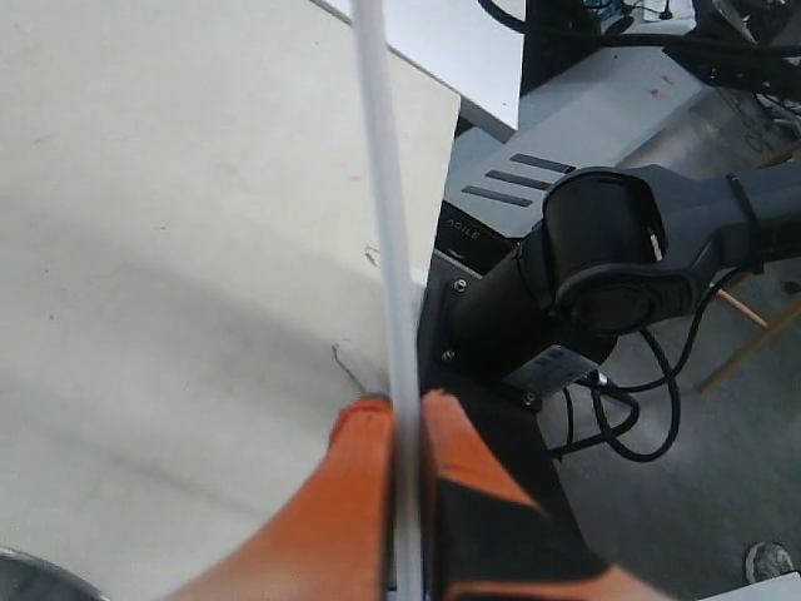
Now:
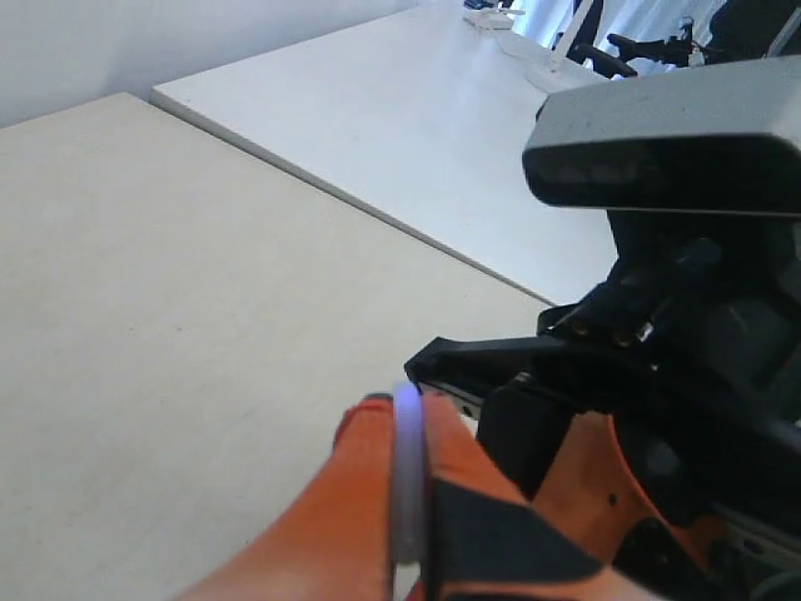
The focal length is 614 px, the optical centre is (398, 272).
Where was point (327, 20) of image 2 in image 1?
out of view
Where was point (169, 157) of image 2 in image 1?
out of view
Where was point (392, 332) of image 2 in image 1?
[235, 69]
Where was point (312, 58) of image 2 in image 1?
out of view
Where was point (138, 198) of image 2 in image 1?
out of view
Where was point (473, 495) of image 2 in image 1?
on the gripper
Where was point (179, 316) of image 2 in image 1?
out of view
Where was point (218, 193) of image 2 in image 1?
out of view
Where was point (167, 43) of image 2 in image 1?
out of view
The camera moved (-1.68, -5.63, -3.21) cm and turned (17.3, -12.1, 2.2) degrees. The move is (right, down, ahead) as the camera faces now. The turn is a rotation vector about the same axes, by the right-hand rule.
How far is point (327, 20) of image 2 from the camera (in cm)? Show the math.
In image 1: out of view, so can't triangulate
Depth by eye ≈ 119.4 cm
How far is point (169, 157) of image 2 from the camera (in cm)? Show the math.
In image 1: out of view, so can't triangulate
Depth by eye ≈ 68.1 cm
